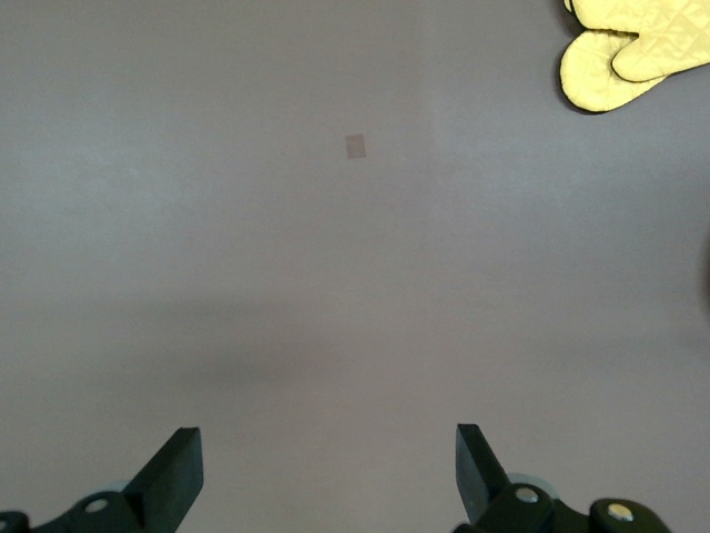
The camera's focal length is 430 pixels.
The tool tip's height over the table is 411 mm.
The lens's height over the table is 566 mm.
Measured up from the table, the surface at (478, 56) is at 0 mm.
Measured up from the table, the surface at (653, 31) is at 23 mm.
